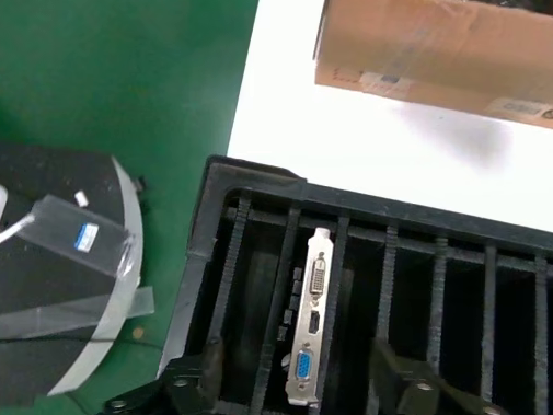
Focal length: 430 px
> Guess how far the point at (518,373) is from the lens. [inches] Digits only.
13.0
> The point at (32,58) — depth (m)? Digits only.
1.283
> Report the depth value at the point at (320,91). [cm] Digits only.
52.1
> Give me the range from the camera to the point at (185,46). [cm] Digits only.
131.4
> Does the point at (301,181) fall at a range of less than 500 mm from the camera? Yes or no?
yes
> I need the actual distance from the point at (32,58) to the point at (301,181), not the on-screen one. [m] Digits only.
1.305
